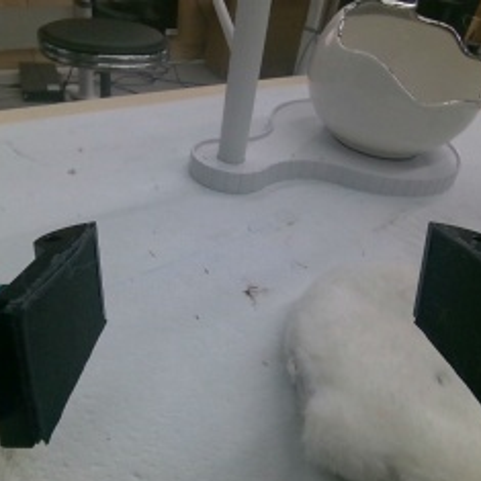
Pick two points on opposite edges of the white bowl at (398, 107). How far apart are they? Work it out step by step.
Actual span: about 12.6 cm
Edges: (317, 41), (466, 124)
Span in the image = sqrt((466 - 317)^2 + (124 - 41)^2) = 171 px
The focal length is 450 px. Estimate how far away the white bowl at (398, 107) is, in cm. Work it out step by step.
Distance from the camera = focal length * actual span / span in the image = 450 * 12.6 / 171 = 33.2 cm
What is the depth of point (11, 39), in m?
2.130
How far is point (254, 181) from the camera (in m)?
0.311
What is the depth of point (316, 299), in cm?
21.7
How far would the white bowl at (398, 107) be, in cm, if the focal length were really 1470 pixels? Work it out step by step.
Distance from the camera = focal length * actual span / span in the image = 1470 * 12.6 / 171 = 108.3 cm
